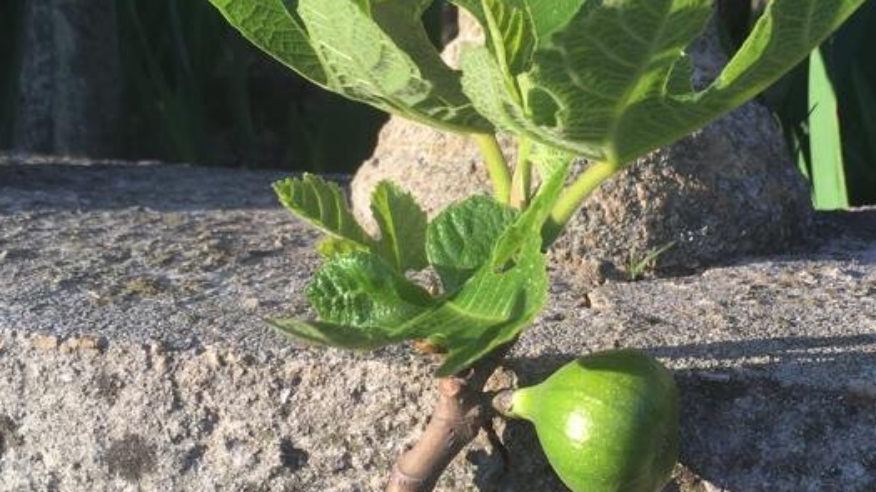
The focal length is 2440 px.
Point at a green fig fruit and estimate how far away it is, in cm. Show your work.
Location: (606, 424)
Opposite edges: (526, 386), (674, 466)
Apparent size = √((674 - 526)² + (466 - 386)²) = 168 px
Actual size ≈ 4.0 cm
Distance from the camera = focal length · actual size / apparent size = 2440 · 4.0 / 168 = 58.1 cm
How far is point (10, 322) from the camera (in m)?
0.675
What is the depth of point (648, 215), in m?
0.751
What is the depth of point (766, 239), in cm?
77.8
